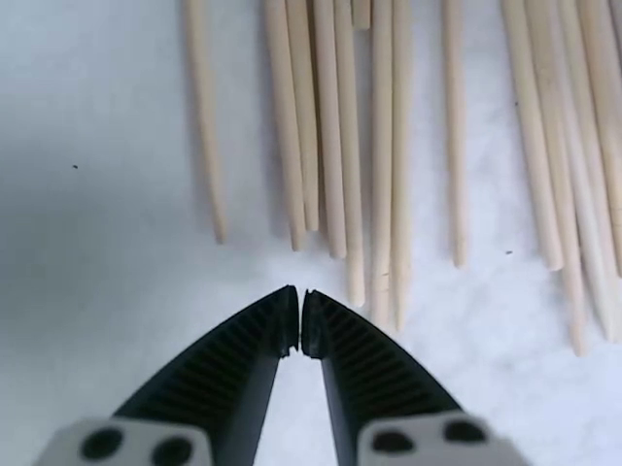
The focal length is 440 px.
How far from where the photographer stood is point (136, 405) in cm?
8.4

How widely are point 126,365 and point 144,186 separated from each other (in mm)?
58

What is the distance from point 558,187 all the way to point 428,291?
0.05 metres

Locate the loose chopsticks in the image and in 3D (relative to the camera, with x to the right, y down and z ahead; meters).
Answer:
(335, 146), at (0.005, -0.026, 0.133)

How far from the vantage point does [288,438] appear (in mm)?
152

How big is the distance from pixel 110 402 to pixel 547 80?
0.565 ft

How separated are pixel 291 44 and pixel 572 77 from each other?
0.09 metres

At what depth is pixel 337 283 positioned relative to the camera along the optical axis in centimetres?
14.4

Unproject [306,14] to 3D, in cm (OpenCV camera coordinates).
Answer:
(-0.4, -6.3, 12.6)

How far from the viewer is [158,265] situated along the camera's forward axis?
13.5 centimetres

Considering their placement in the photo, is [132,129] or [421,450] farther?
[132,129]

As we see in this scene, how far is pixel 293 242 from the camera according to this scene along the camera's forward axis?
0.14 meters

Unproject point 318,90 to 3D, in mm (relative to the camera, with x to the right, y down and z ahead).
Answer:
(-1, -43, 132)

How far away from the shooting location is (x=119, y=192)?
0.13m

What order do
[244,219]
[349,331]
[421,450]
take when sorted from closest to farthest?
[421,450] < [349,331] < [244,219]

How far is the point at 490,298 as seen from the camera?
0.15m

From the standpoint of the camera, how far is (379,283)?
0.473ft
